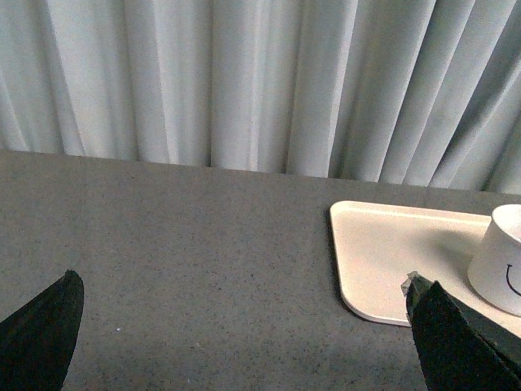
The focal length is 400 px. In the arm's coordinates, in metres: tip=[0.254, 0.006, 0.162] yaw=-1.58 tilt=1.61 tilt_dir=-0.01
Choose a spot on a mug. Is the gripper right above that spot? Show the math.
Mug: pixel (505, 260)
Where the gripper would land: below the image
Error right in the image: about 0.291 m
Error up in the image: about 0.237 m
Image right, in the arm's axes = (cos(yaw), sin(yaw)) = (cos(-1.58), sin(-1.58)) = (-0.009, -1.000)
Image up, in the arm's axes = (-sin(yaw), cos(yaw)) = (1.000, -0.009)
Move = error right * image right + error up * image up = 0.291 * (-0.009, -1.000) + 0.237 * (1.000, -0.009) = (0.234, -0.293) m
Target = tip + move = (0.254, 0.006) + (0.234, -0.293) = (0.488, -0.287) m
Distance to move = sqrt(0.234^2 + (-0.293)^2) = 0.375 m
Lined up (within 0.02 m)? 0.375 >= 0.02, so no
